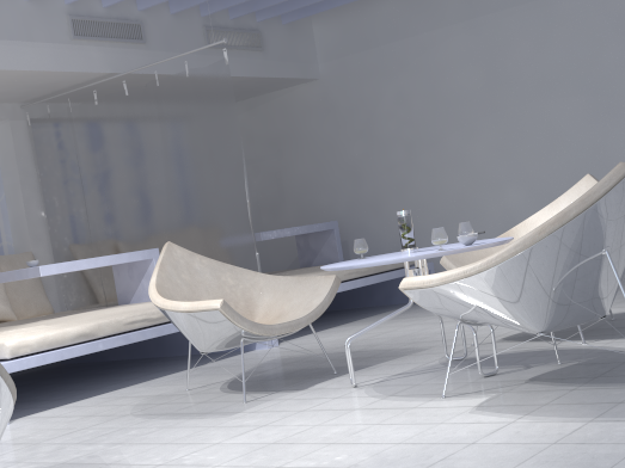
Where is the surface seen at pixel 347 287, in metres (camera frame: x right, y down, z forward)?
(0.24, 0.38, 7.52)

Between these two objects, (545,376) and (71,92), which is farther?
(71,92)

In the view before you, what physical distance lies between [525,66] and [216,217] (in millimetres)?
2915

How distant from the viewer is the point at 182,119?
22.9 feet

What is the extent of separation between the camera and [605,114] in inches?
318

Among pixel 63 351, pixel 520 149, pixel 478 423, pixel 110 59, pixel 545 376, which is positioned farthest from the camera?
pixel 520 149

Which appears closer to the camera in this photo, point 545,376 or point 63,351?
point 545,376

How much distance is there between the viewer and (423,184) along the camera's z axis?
896 centimetres

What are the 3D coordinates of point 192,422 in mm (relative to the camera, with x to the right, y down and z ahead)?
(-488, 770, 4279)

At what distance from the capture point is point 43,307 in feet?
24.9

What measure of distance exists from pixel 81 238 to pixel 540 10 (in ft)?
12.6

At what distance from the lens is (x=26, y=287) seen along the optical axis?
24.7 feet

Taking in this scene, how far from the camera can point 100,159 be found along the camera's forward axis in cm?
746

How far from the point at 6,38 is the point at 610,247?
4294 millimetres

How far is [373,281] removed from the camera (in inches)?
308

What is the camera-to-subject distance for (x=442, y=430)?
3406 millimetres

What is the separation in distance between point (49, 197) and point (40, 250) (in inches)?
16.1

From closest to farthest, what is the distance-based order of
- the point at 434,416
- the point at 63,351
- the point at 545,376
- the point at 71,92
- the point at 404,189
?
the point at 434,416 → the point at 545,376 → the point at 63,351 → the point at 71,92 → the point at 404,189

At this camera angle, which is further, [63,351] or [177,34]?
[177,34]

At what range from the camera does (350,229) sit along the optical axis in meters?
9.41

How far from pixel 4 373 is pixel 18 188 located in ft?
21.8

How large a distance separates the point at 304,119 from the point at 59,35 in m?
3.06

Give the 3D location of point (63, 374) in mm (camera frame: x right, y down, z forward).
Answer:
(-1694, 955, 7074)
